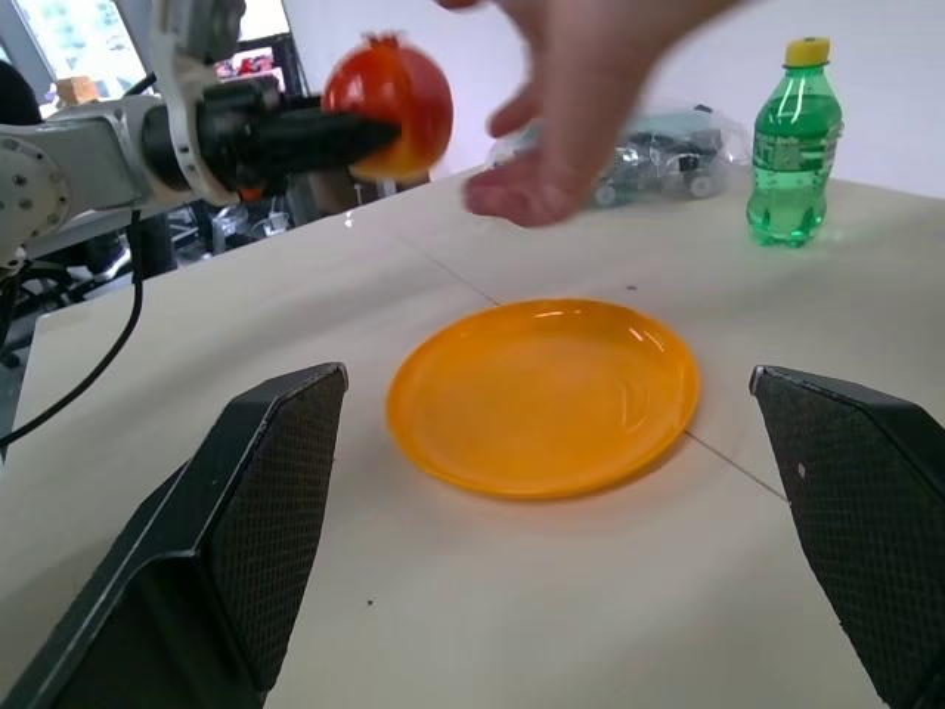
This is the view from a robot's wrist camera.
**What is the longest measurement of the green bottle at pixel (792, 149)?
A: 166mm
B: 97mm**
A

